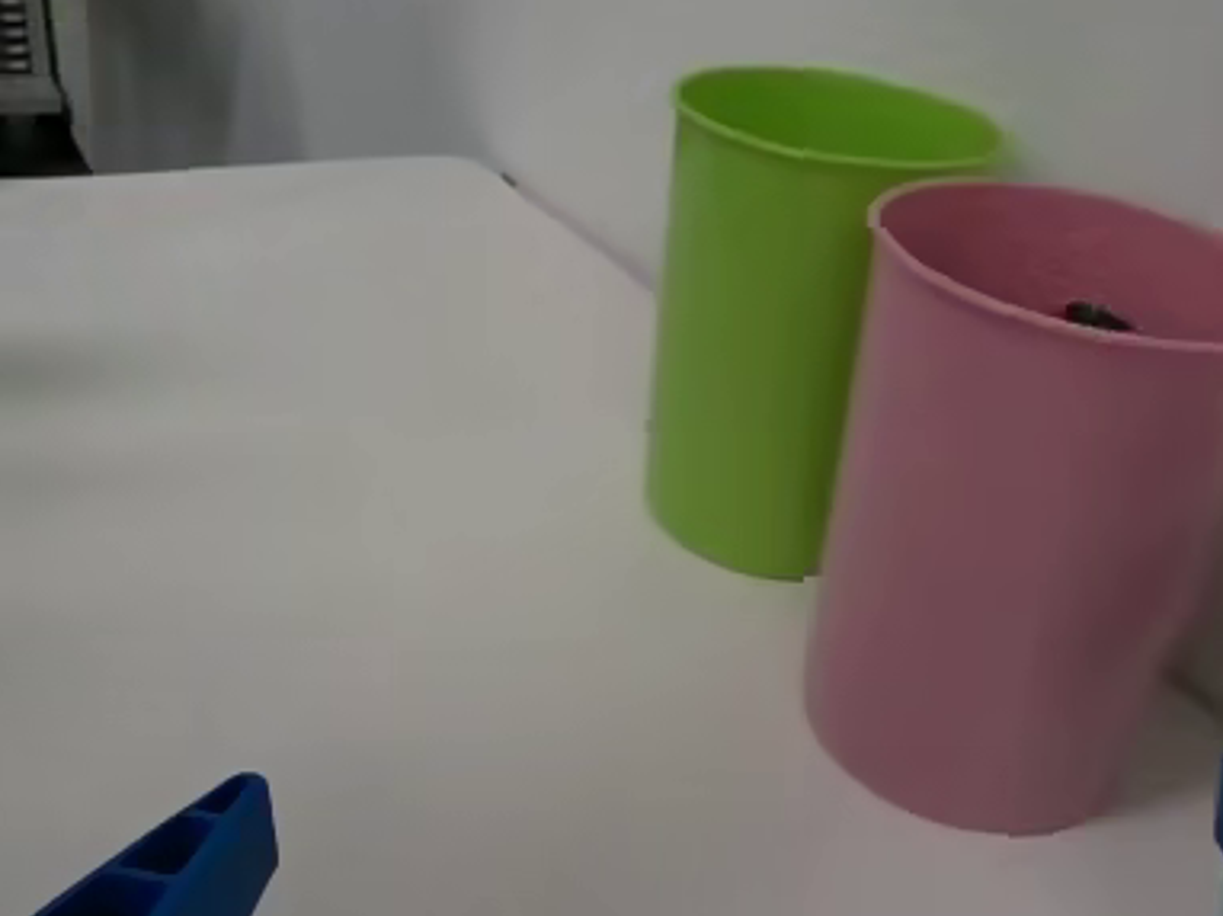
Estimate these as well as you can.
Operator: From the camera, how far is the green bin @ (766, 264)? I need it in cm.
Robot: It's 56.1 centimetres away.
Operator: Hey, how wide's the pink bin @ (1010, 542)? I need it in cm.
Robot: 13.9 centimetres, roughly.
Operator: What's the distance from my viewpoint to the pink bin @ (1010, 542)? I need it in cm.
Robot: The camera is 44.1 centimetres from the pink bin @ (1010, 542).
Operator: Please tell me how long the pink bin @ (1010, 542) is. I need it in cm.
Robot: About 26.6 centimetres, I think.
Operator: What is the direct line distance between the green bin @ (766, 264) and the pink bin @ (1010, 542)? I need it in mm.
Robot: Around 185 millimetres.
